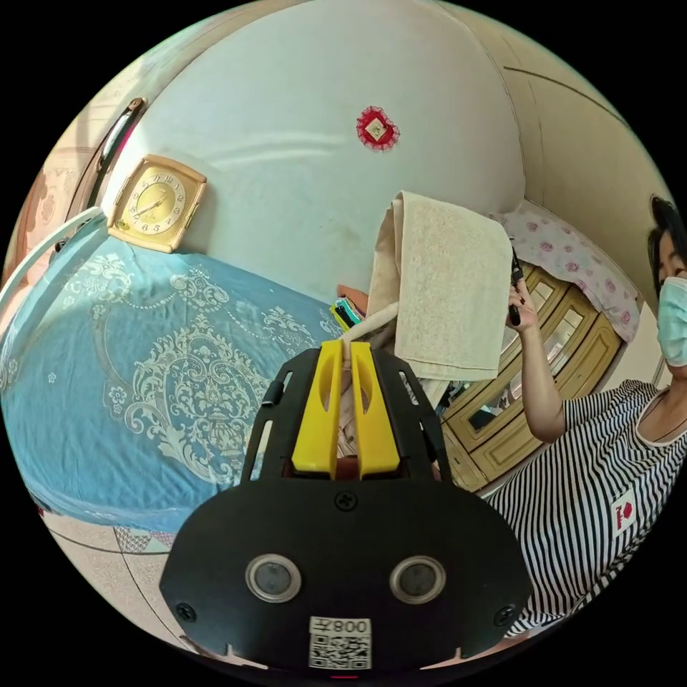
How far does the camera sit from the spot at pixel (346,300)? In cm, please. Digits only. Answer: 161.6
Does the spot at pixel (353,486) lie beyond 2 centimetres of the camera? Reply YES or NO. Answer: YES.
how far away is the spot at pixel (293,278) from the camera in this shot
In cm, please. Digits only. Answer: 141.2
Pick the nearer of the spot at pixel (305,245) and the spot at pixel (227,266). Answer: spot at pixel (227,266)
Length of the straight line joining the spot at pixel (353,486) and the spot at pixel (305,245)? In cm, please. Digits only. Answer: 146.9
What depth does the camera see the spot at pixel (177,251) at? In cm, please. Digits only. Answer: 77.5
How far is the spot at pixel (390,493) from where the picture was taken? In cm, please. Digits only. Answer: 4.9
